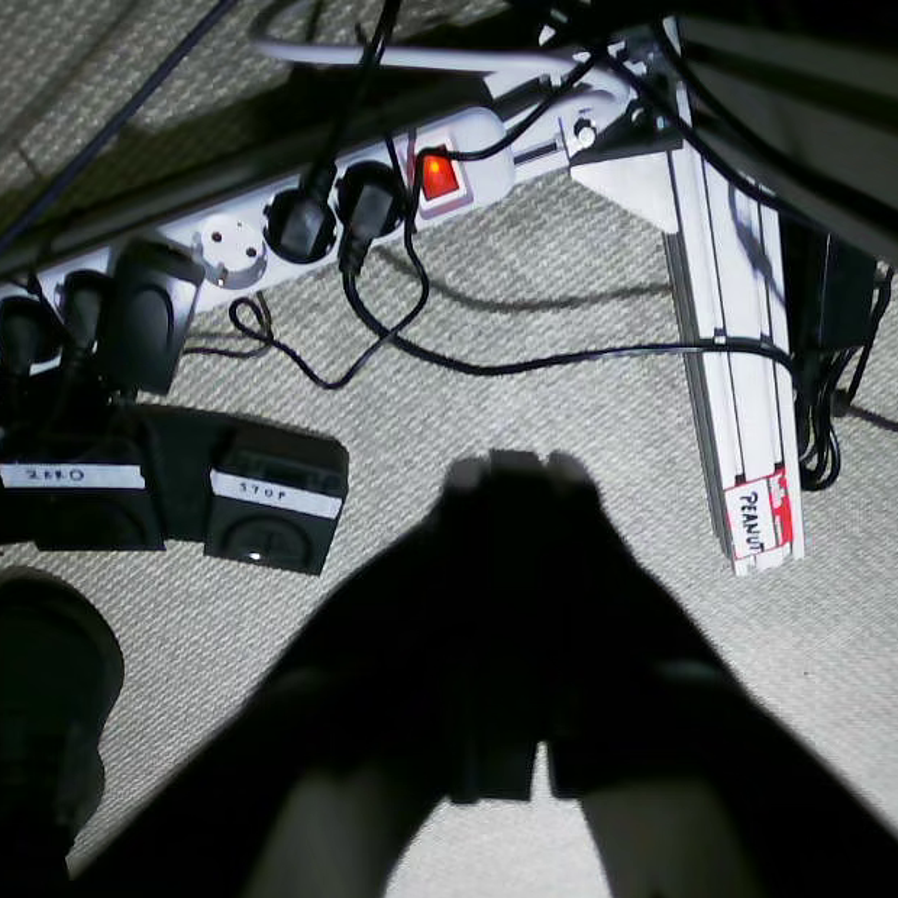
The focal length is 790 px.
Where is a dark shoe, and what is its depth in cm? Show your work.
Position in the image: (44, 678)
Opposite edges: (16, 857), (57, 580)
Size in the image = √((57 − 16)² + (857 − 580)²) = 280 px
True size ≈ 21.6 cm
Depth = focal length × true size ÷ size in the image = 790 × 21.6 ÷ 280 = 60.9 cm
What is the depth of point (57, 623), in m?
0.63
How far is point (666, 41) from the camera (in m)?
0.37
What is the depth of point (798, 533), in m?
0.60
